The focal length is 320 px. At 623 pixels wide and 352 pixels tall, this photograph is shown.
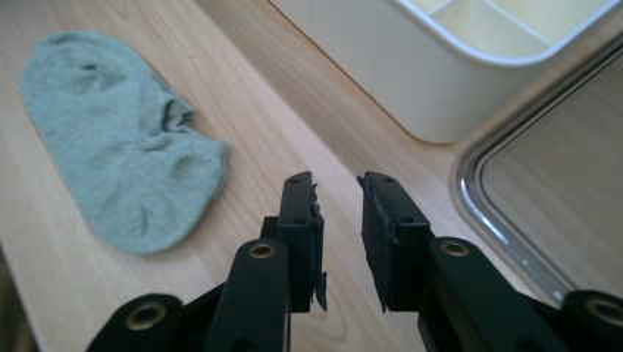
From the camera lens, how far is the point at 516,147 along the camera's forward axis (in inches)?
7.49

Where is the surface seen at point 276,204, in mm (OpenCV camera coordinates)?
(-19, 16, 179)

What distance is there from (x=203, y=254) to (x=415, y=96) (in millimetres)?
138

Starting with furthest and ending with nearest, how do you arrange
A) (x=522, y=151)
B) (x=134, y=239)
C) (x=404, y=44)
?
(x=522, y=151), (x=134, y=239), (x=404, y=44)

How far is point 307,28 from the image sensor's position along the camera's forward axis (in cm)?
21.4

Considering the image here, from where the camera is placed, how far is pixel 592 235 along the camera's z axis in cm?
17.0

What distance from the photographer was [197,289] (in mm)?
161

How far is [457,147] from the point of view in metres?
0.192

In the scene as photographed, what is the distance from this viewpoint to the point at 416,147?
0.192 metres

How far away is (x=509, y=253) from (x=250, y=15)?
0.230 m

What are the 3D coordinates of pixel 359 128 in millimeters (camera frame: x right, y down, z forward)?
(30, -29, 198)

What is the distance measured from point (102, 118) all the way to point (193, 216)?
0.093m

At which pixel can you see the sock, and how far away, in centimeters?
(121,138), 19.1 centimeters

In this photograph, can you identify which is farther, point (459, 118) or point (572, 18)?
point (572, 18)

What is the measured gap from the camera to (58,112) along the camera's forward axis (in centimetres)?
19.6

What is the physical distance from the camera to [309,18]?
0.205 m

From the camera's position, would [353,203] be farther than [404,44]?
Yes

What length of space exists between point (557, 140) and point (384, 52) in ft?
0.406
